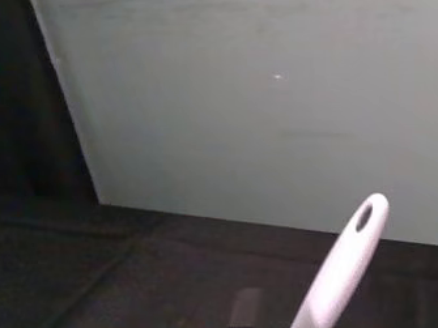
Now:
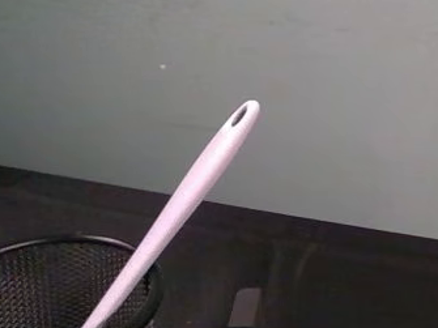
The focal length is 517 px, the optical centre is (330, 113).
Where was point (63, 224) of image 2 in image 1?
[199, 275]
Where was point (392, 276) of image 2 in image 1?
out of view
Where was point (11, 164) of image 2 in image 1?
[155, 183]
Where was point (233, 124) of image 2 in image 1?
[358, 229]
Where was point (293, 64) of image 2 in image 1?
[412, 56]
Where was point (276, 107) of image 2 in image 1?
[399, 104]
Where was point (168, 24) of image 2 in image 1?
[277, 32]
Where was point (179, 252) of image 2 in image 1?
hidden
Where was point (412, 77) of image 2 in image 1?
out of view
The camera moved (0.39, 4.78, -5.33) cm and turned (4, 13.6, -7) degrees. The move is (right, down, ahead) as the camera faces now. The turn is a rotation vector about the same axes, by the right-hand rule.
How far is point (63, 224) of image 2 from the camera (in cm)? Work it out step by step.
In image 1: (199, 275)
Lens distortion: small
Without the rotation = (199, 275) rotated by (-4, -13.6, 7) degrees = (27, 307)
Parallax in y = 307 − 224 = 83 px
Pixels from centre = 307 − 113 = 194 px
Depth = (focal length × move down − pixels from centre × move ahead) / parallax = (517 × 4.78 − 194 × (-5.33)) / 83 = (2471.26 − (-1034.02)) / 83 = 3505.28 / 83 = 42.2 cm
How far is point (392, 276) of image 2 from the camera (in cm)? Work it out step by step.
In image 1: out of view, so can't triangulate
Depth ≈ 40.7 cm
